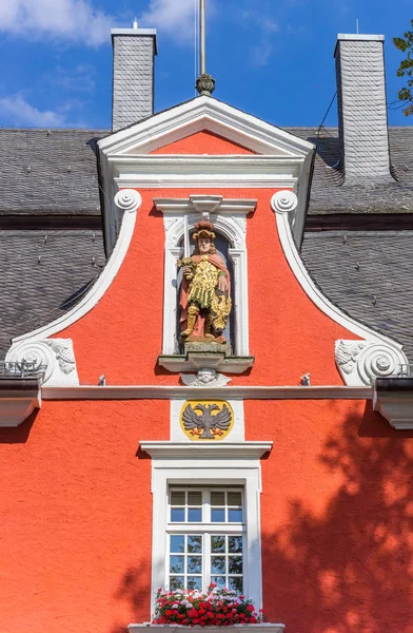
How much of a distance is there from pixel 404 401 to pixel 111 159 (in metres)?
4.23

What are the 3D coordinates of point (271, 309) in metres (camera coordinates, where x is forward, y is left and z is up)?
(13.51, -0.67, 0.07)

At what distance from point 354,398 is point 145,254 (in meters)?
2.75

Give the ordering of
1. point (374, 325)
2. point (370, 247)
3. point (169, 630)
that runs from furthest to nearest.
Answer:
point (370, 247) → point (374, 325) → point (169, 630)

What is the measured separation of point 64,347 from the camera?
1313 cm

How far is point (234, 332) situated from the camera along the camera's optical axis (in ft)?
44.2

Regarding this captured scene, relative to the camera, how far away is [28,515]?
483 inches

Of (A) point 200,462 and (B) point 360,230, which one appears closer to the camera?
(A) point 200,462

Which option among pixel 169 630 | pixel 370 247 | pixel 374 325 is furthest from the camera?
pixel 370 247

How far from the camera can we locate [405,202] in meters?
19.1

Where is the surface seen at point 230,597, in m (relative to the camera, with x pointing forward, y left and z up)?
(11.77, -0.21, -2.54)

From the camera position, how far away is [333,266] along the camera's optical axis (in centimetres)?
1638

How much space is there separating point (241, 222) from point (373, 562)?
4.05 m

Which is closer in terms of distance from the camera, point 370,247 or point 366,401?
point 366,401

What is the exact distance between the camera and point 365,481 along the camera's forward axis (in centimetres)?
1250

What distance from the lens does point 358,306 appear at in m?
15.0

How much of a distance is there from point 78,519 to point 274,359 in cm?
257

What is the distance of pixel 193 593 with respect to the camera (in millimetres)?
11828

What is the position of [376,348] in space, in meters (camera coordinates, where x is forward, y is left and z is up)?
(13.16, -1.72, -0.33)

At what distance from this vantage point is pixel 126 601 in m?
11.9

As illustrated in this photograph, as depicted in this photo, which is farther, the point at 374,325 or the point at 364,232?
the point at 364,232

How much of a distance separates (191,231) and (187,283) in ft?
2.38

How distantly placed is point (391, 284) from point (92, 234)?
4.46 metres
